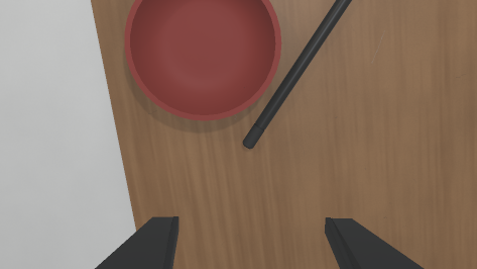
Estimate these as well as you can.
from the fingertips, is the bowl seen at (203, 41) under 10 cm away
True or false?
False
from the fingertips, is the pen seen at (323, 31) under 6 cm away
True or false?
False
